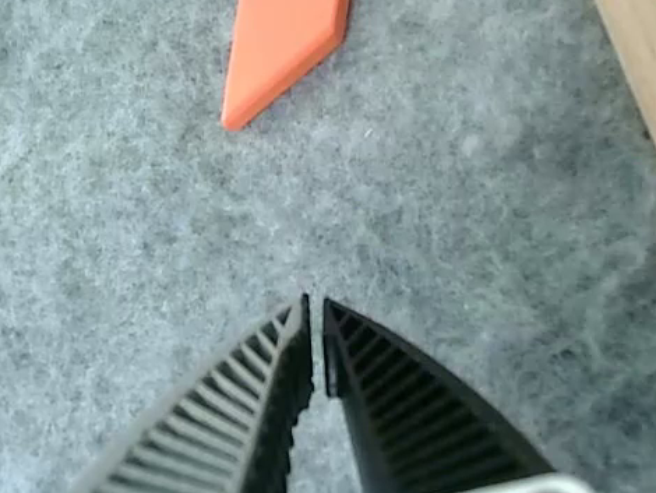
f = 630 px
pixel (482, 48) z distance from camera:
13.5 centimetres.
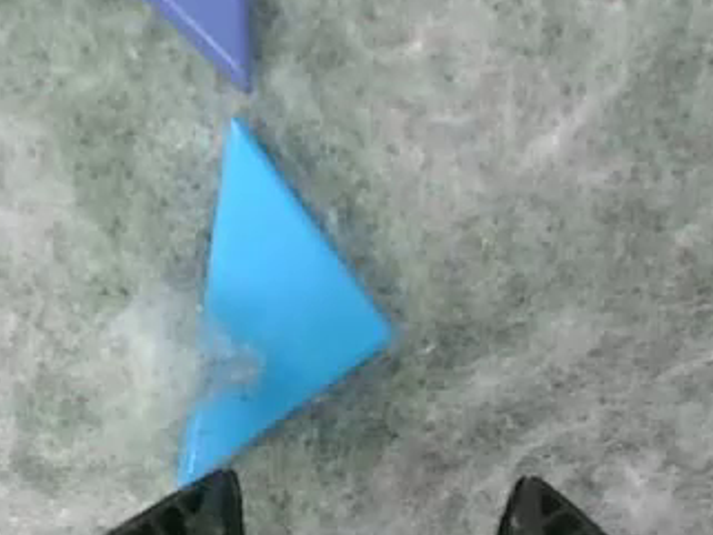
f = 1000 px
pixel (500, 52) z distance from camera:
13.3 centimetres.
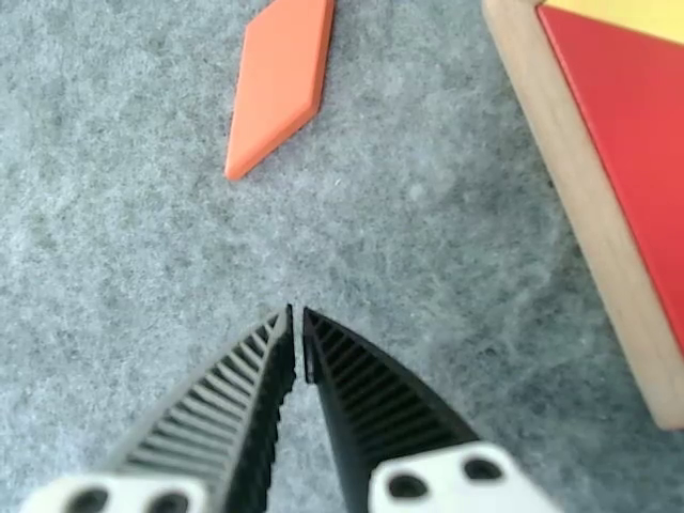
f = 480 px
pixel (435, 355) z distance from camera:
13.6 centimetres.
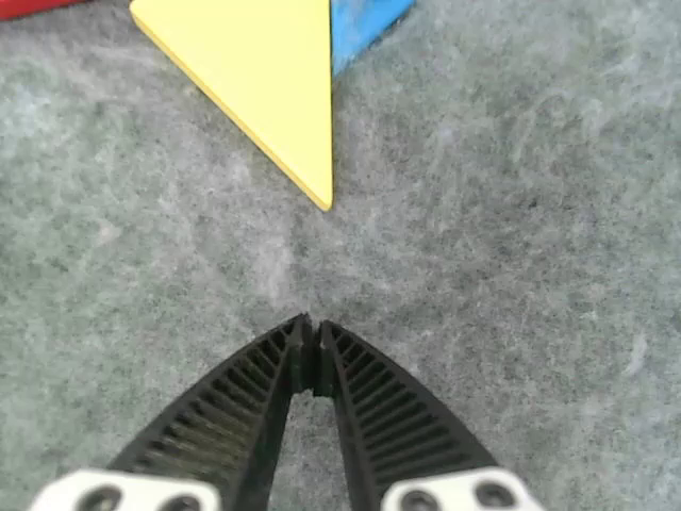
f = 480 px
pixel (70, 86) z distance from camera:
12.2 centimetres.
